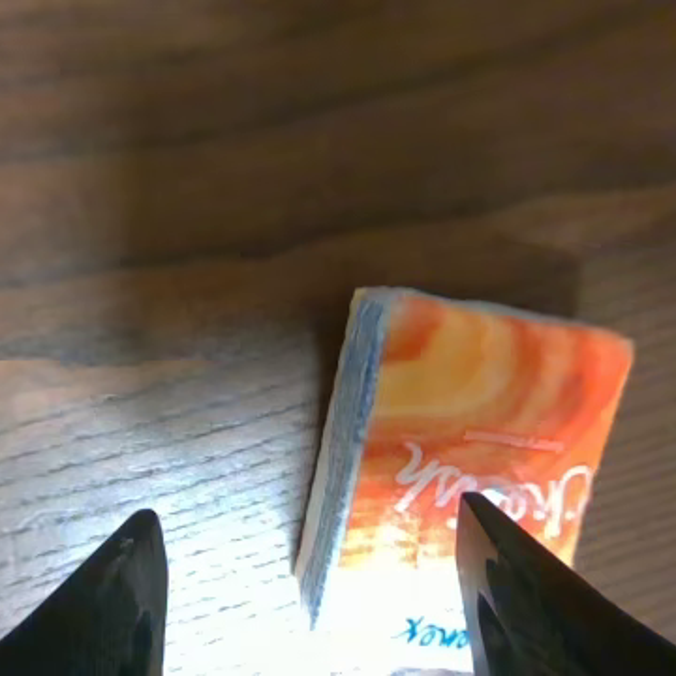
Prompt: How should I move — left/right, up/down — so the gripper aims at the orange pack seen at column 477, row 387?
Response: 33 mm right, then 17 mm up.

Prompt: If we only count the gripper's forward direction, how far is the orange pack seen at column 477, row 387 from the fingertips?
Response: 25 mm.

